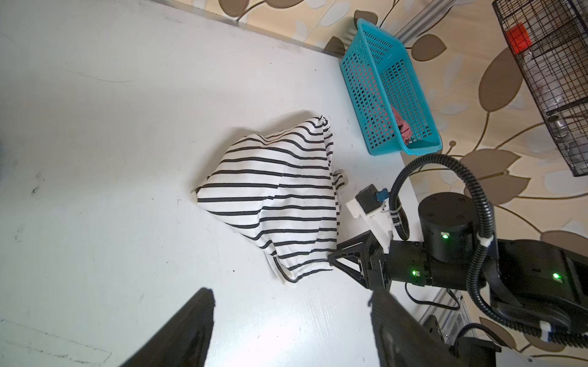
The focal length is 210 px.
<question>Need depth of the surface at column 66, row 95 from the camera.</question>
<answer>24.0 centimeters</answer>
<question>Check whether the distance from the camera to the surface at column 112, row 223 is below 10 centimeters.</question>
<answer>no</answer>
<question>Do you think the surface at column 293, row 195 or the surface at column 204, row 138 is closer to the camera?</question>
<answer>the surface at column 204, row 138</answer>
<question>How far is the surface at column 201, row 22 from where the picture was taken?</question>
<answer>37.2 centimeters</answer>
